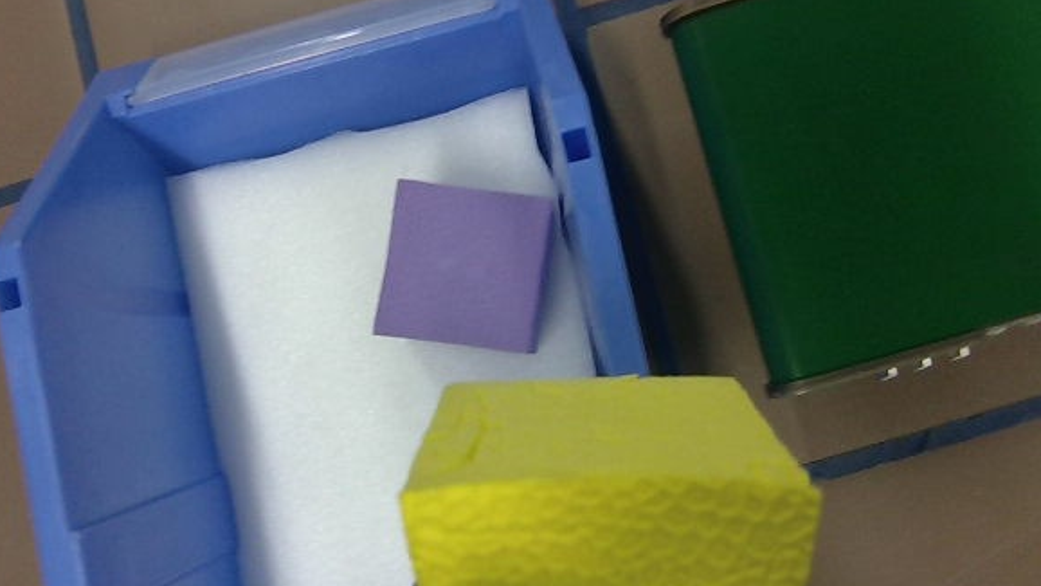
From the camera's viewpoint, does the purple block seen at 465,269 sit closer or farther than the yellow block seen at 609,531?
farther
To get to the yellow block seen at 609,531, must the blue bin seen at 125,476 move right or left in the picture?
right
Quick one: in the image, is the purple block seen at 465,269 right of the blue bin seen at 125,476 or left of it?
right
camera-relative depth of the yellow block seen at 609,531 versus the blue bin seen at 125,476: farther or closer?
closer
